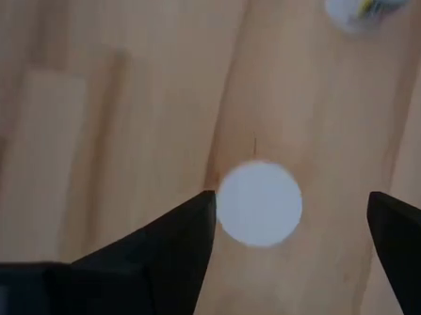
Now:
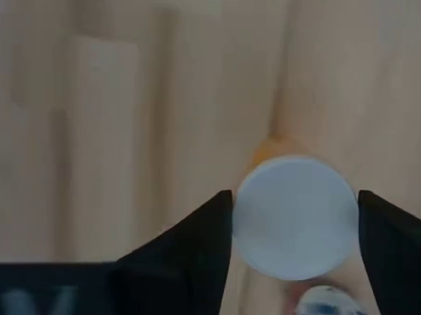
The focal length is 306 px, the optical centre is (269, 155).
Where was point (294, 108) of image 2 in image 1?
[231, 150]
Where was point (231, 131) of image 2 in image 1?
[168, 167]
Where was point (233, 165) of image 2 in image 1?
[167, 203]
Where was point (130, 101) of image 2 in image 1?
[72, 131]
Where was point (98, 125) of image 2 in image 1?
[36, 152]
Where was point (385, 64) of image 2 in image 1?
[318, 115]
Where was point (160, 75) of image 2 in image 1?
[105, 110]
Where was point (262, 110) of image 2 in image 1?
[200, 149]
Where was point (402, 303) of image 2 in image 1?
on the gripper
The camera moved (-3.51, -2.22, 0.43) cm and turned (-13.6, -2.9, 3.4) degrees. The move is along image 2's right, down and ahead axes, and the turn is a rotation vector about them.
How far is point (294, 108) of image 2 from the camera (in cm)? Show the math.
Match in image 1: (231, 150)
Lens distortion: small
Without the rotation = (231, 150) rotated by (13.6, 2.9, -3.4) degrees = (243, 78)
Parallax in x = 243 − 294 = -51 px
Pixels from centre = 243 − 269 = -26 px
Depth = (focal length × move right − pixels from centre × move ahead) / parallax = (306 × (-3.51) − (-26) × 0.43) / (-51) = (-1074.06 − (-11.18)) / (-51) = -1062.88 / (-51) = 20.8 cm
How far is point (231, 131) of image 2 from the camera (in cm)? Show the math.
Match in image 1: (168, 167)
Lens distortion: small
Without the rotation = (168, 167) rotated by (13.6, 2.9, -3.4) degrees = (182, 100)
Parallax in x = 182 − 231 = -49 px
Pixels from centre = 182 − 269 = -87 px
Depth = (focal length × move right − pixels from centre × move ahead) / parallax = (306 × (-3.51) − (-87) × 0.43) / (-49) = (-1074.06 − (-37.41)) / (-49) = -1036.65 / (-49) = 21.2 cm
